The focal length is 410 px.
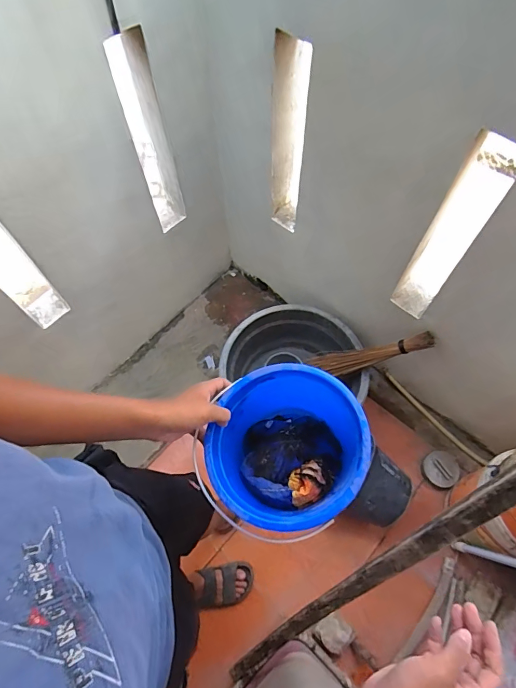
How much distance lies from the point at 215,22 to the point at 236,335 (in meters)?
0.957

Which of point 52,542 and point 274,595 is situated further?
point 274,595

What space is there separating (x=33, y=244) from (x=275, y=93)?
0.784 metres

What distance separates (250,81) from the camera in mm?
1213

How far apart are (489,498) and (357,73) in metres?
0.966

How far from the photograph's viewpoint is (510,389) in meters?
1.304

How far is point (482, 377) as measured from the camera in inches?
53.23

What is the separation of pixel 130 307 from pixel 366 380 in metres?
0.914

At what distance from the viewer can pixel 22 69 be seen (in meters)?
0.765

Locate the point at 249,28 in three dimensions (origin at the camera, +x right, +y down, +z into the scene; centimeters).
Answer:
(-2.4, -86.6, 112.7)

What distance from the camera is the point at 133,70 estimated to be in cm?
108.0

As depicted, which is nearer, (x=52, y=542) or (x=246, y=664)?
(x=52, y=542)

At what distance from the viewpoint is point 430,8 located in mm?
828

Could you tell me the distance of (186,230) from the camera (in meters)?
1.579

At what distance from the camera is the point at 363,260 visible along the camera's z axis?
1.364 metres

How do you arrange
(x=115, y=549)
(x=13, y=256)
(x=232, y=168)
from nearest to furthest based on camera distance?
(x=115, y=549), (x=232, y=168), (x=13, y=256)

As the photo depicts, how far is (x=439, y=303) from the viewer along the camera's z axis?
3.993 feet

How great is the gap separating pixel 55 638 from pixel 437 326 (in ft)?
4.228

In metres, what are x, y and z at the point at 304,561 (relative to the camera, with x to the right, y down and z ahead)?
(0.167, 0.774, 1.463)

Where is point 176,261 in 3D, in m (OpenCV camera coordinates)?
(-0.327, -0.329, 1.641)

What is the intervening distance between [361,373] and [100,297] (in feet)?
3.069

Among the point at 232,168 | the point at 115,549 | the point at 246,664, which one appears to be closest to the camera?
the point at 115,549

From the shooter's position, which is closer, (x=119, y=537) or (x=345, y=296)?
(x=119, y=537)
